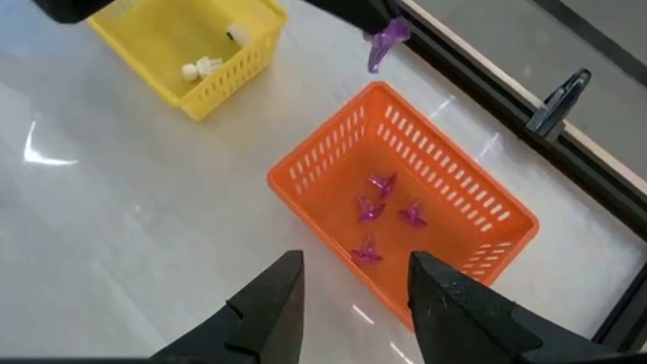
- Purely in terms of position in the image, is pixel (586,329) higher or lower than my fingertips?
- lower
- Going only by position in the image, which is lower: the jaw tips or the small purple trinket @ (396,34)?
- the jaw tips
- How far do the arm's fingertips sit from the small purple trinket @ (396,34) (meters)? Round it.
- 0.11 m
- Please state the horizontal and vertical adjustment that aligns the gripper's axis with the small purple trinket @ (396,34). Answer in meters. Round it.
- right: 0.02 m, up: 0.06 m
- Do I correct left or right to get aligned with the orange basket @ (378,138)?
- right
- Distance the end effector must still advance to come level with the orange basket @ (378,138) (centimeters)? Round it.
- 24 cm
